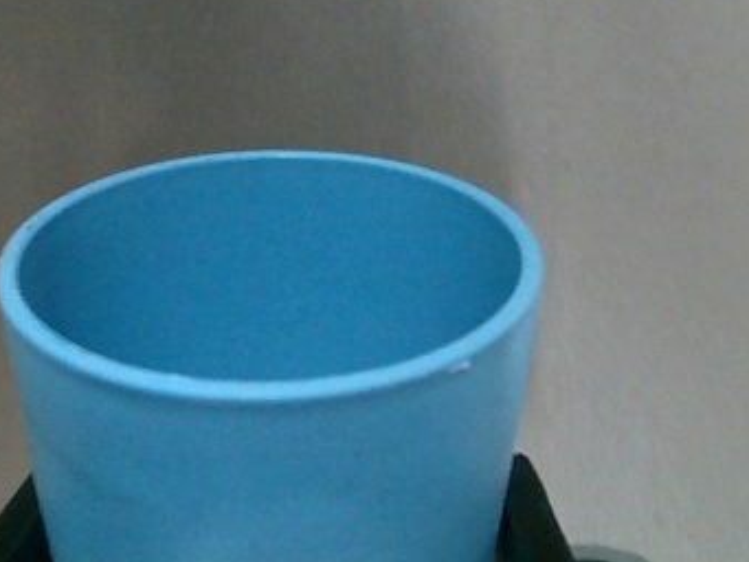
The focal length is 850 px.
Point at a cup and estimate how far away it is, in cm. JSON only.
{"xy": [271, 345], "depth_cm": 17.2}
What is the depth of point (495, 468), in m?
0.129
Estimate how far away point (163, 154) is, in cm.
21.2
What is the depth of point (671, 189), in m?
0.207
